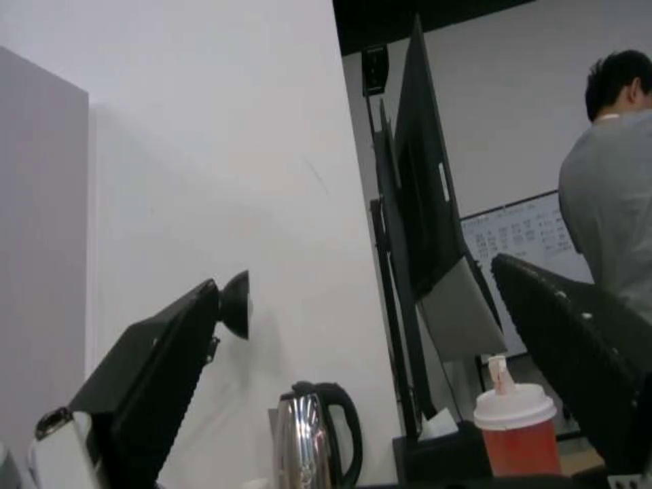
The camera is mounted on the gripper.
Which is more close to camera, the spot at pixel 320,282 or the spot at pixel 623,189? The spot at pixel 320,282
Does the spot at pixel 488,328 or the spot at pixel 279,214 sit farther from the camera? The spot at pixel 488,328
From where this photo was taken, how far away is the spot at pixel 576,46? ~316.8cm
